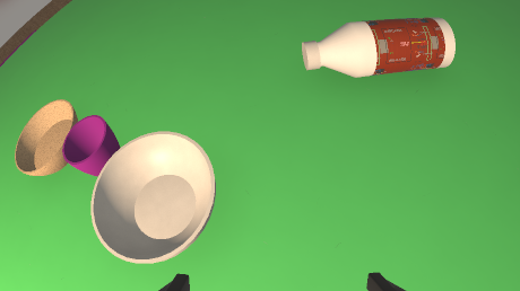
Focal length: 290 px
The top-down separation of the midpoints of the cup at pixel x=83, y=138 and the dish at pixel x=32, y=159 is 95 millimetres.
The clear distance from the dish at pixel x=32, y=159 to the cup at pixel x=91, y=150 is 14 millimetres.
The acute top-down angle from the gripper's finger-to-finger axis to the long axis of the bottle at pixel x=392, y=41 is 8°.
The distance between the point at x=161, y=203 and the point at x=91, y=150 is 117 millimetres.
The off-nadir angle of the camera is 32°.
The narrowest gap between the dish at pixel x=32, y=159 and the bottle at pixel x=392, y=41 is 268 millimetres.
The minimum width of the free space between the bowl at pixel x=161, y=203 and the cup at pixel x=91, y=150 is 11 millimetres.
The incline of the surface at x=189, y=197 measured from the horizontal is 2°.
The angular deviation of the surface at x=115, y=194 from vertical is 39°.
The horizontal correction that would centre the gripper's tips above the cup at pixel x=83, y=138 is 232 millimetres.
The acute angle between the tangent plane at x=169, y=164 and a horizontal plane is 39°.
